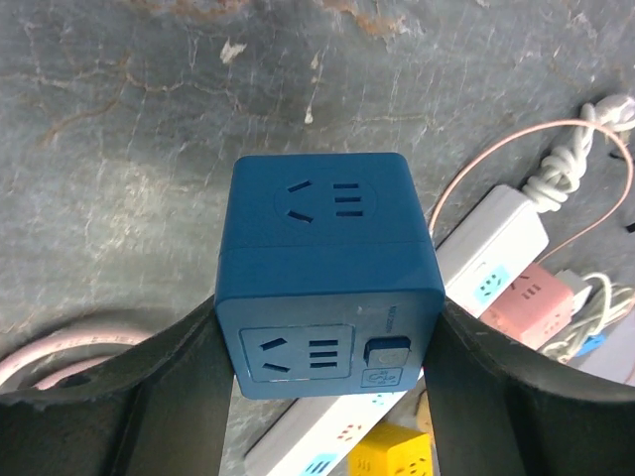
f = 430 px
[request] Relative to the white power strip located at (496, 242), is steering to the left a move toward or away from it?
[reply] Away from.
[request] If I put my fingers on the right side of the blue cube plug, from the camera's view, are they between the blue cube plug and the white power strip?
[reply] Yes.
[request] With fake shallow focus locked on the nearest part of the scene, which of the white power strip or the blue cube plug would look crisper?
[reply] The blue cube plug.
[request] If you ran a tape measure from the lens to each object, which of the white power strip or the blue cube plug would give the smaller reading?
[reply] The blue cube plug.
